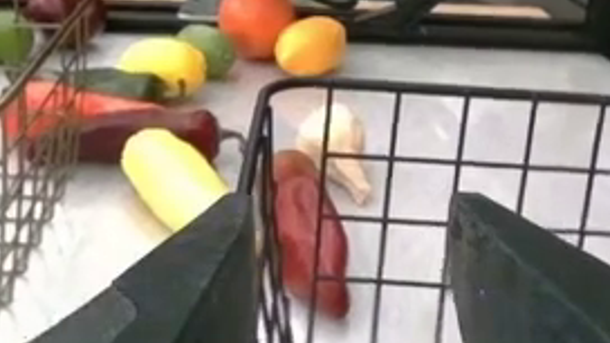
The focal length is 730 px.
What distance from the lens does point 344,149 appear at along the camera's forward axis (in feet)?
1.694

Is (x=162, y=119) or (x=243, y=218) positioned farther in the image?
(x=162, y=119)

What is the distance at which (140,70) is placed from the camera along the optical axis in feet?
1.821

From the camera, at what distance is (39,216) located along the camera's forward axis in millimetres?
417

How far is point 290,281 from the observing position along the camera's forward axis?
364 mm

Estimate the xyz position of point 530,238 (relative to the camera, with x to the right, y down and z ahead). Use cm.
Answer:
(2.7, 0.8, 8.9)

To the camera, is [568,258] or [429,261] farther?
[429,261]

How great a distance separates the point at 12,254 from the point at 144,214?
0.270ft

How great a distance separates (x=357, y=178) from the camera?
0.475 metres

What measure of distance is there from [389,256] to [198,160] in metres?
0.121

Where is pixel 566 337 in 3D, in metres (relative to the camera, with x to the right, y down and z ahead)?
(0.025, 0.016, 0.072)

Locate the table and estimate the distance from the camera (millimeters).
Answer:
(424, 117), 590 millimeters

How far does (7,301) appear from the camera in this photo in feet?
1.162

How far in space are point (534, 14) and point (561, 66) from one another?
0.473 ft

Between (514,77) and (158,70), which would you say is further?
(514,77)

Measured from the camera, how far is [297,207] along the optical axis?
15.25 inches

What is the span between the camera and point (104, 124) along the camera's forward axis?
464mm

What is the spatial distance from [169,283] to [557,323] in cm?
3.9
